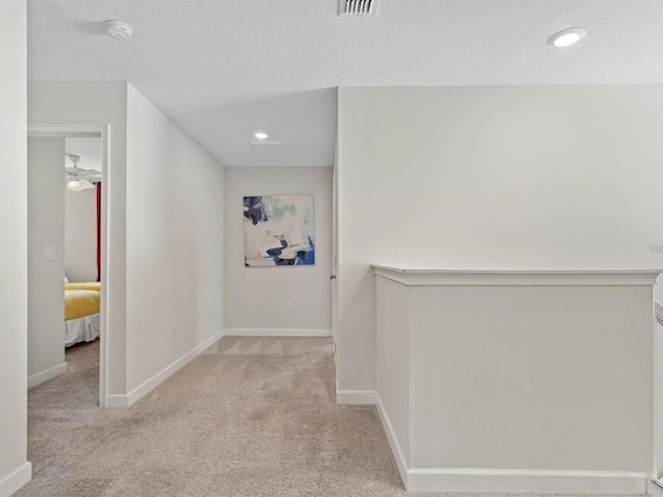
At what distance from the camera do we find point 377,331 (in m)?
2.97

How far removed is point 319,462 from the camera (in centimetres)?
214

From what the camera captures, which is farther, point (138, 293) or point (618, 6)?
point (138, 293)

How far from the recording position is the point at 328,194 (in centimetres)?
575

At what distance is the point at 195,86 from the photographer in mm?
3065

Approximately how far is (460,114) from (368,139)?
68 centimetres

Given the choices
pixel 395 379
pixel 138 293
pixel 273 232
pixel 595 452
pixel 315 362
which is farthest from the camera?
pixel 273 232

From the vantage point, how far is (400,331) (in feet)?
6.87

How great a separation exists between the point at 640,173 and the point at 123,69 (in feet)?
11.8

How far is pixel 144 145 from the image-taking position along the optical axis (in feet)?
10.6

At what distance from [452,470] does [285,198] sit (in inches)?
170

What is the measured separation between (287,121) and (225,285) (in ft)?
8.81

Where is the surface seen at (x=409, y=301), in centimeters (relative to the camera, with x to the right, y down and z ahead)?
(34, 23, 192)

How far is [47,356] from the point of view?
3584 mm

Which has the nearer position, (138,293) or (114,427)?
(114,427)

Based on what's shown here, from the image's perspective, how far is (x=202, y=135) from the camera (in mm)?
4298

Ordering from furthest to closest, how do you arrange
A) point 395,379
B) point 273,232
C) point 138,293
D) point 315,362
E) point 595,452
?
point 273,232
point 315,362
point 138,293
point 395,379
point 595,452

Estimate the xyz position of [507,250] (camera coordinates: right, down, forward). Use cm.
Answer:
(124, 1, 310)

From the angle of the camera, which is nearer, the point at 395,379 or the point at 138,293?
the point at 395,379

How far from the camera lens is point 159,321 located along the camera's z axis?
3467 mm

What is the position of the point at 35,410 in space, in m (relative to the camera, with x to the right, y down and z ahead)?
(-1.98, 1.08, 2.84)

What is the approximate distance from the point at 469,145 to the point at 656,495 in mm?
2203

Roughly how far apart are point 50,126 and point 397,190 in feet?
7.99
